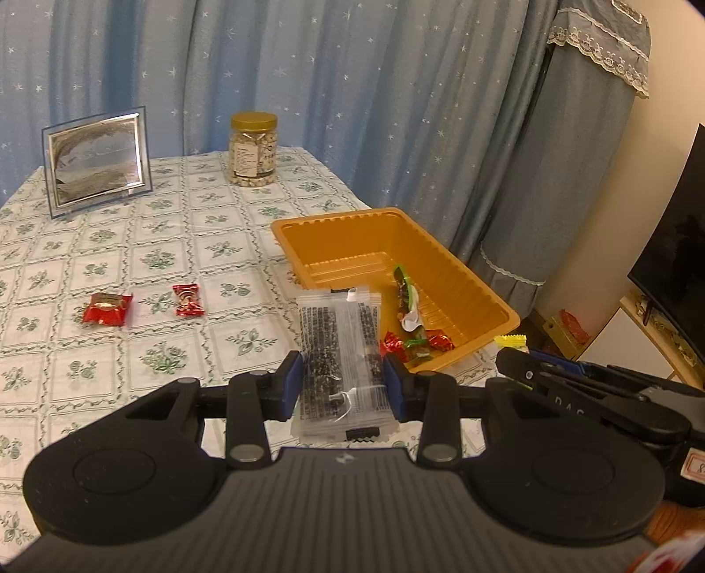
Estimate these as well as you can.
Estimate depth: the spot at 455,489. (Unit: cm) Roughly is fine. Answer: 5 cm
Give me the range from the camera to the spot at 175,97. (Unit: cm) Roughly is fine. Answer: 64 cm
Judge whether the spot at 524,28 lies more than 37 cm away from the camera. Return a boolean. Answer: true
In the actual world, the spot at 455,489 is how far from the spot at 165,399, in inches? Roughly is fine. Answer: 3 in
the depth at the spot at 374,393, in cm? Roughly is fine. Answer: 14 cm
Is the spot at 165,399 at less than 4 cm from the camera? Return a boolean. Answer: false
